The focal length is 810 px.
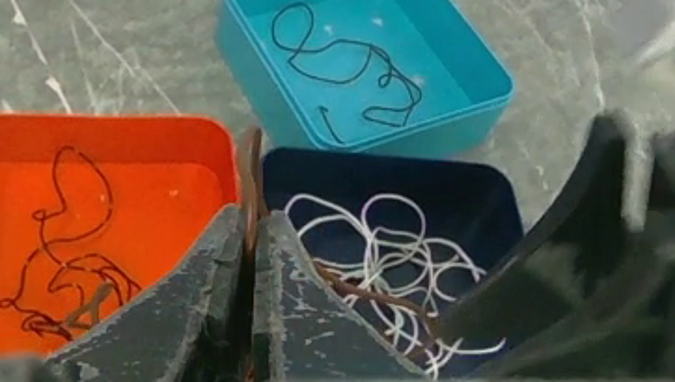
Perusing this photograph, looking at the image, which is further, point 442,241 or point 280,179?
point 442,241

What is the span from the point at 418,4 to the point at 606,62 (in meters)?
0.200

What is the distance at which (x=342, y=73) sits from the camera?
67.4 centimetres

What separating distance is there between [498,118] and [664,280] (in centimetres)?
44.2

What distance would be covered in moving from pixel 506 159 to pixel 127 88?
1.018 feet

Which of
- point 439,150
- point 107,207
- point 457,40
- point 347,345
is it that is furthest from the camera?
point 457,40

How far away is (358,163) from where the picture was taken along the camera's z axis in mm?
558

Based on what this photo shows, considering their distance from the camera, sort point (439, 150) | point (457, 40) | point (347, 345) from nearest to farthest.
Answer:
1. point (347, 345)
2. point (439, 150)
3. point (457, 40)

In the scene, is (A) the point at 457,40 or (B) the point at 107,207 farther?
(A) the point at 457,40

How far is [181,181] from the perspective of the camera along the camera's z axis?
57.4 cm

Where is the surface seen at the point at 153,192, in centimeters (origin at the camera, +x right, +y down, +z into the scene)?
(-13.0, 0.1, 56.3)

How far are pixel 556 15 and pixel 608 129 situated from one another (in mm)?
510

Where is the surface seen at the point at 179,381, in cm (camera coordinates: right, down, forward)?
(-1.4, 1.6, 7.0)

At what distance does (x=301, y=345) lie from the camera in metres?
0.085

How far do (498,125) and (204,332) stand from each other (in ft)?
2.050

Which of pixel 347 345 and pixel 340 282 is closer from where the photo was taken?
pixel 347 345

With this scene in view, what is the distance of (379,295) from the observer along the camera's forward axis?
1.769ft

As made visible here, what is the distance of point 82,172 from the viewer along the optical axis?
55.7cm

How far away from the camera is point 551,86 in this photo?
732mm

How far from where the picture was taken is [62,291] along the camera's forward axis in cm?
50.7

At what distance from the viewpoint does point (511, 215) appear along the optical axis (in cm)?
57.1

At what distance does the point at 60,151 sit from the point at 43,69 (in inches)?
3.72

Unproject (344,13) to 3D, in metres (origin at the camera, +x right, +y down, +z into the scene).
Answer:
(0.005, -0.159, 0.715)
